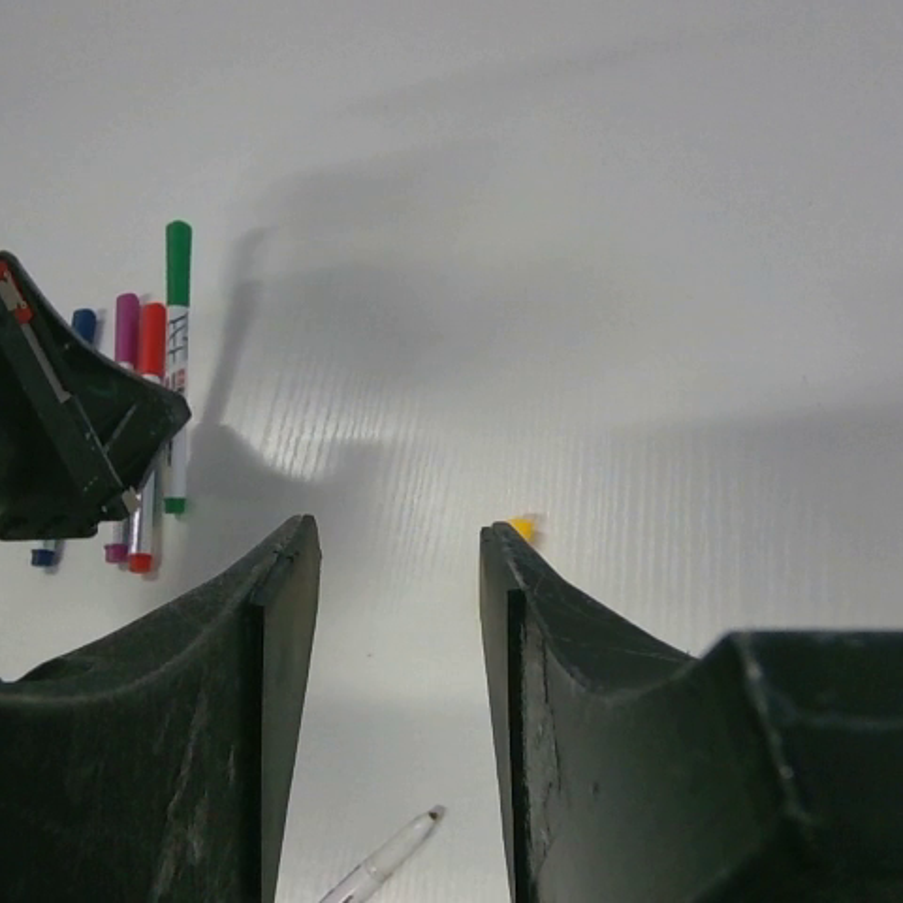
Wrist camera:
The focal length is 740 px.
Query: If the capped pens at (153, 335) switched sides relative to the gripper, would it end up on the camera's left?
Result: no
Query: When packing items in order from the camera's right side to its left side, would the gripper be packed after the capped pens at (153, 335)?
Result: no
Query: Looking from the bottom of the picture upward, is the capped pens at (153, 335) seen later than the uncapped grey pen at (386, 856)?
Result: yes
